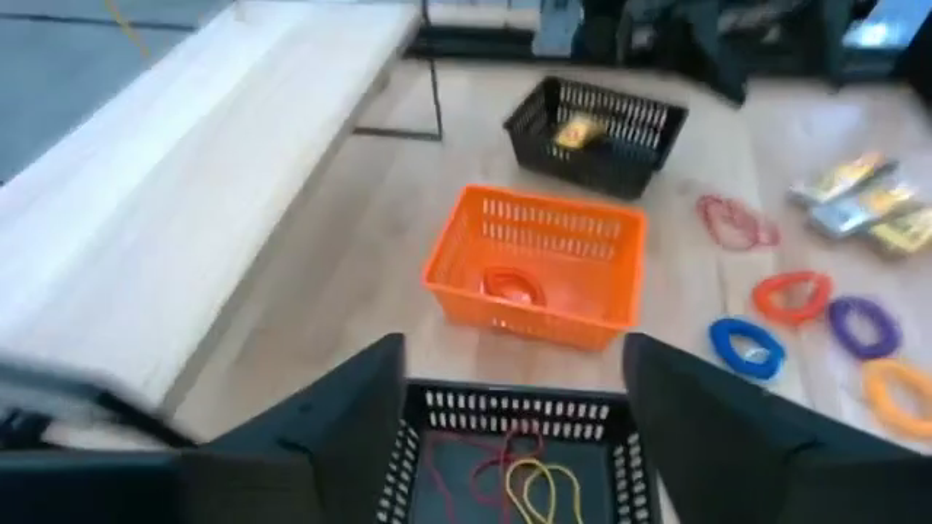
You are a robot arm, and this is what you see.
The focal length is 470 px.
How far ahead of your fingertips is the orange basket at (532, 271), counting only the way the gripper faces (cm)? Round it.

29

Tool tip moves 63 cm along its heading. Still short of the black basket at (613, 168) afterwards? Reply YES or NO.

NO

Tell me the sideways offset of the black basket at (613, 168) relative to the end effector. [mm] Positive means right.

123

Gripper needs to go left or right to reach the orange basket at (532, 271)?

right

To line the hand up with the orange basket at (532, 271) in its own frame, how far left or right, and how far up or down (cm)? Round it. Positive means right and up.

[4, -9]

